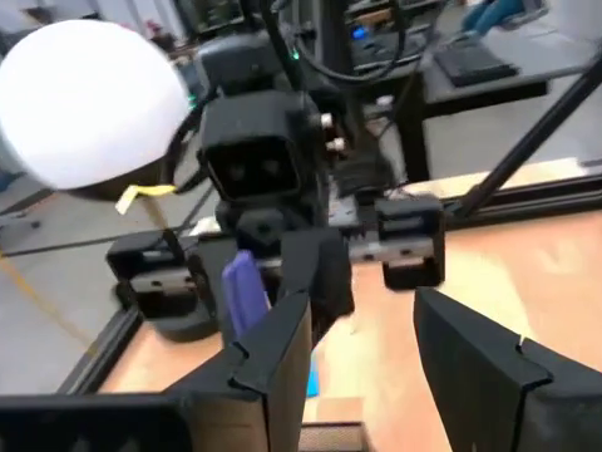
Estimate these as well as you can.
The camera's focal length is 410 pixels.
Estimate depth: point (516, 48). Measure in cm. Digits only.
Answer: 117.0
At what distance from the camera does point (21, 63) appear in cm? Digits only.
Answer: 41.6
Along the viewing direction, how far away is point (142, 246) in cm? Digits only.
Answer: 23.2
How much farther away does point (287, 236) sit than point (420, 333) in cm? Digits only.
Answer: 10.8
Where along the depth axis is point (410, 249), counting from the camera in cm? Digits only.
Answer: 21.5
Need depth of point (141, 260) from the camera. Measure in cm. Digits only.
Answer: 23.5
